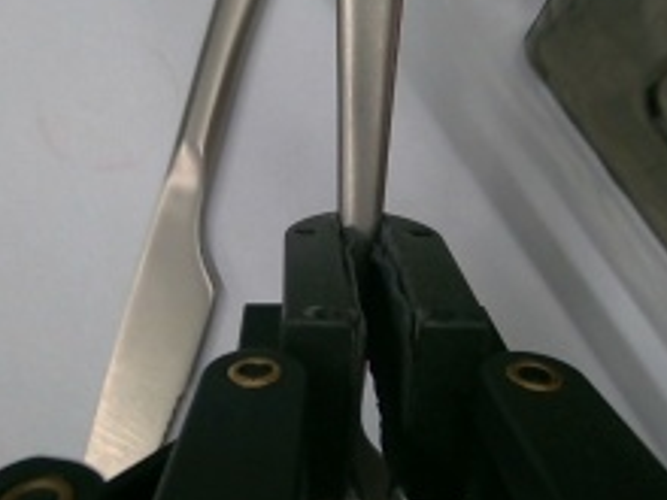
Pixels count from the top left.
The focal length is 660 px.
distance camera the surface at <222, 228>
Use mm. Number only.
170
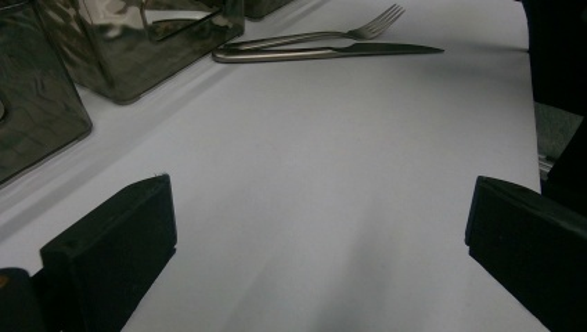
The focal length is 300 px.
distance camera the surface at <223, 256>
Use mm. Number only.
143
